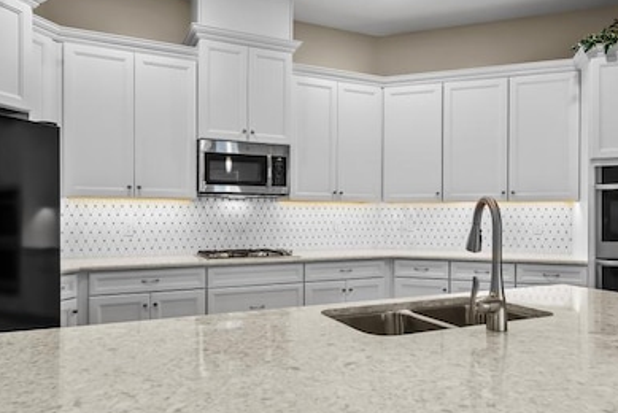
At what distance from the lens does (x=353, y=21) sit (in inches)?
175

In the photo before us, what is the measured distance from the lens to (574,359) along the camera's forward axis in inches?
40.6

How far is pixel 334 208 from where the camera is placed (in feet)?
14.9

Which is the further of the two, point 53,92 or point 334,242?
point 334,242

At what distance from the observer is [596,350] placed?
1106 millimetres

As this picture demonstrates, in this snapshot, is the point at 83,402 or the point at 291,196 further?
the point at 291,196

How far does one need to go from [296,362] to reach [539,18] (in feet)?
14.0

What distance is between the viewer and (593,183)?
11.9 feet

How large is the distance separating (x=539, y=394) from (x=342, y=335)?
1.67ft

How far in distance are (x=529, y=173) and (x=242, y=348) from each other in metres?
3.47

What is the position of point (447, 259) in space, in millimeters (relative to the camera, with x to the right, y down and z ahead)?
(1093, 423, 3929)

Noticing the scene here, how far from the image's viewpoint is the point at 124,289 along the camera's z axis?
10.4 ft

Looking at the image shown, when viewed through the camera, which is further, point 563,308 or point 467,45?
point 467,45

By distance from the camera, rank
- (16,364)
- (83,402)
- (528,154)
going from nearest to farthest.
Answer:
(83,402), (16,364), (528,154)

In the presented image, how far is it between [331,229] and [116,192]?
191 cm

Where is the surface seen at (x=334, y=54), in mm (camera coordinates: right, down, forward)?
(236, -1400, 4637)

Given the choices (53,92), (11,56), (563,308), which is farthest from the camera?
(53,92)

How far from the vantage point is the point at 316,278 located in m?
3.79

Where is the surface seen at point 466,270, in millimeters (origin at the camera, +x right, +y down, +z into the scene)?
(1225, 503, 3867)

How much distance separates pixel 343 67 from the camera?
4.67 metres

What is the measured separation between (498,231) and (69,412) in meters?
1.08

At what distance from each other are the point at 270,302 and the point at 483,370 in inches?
108

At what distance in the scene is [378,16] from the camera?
434 centimetres
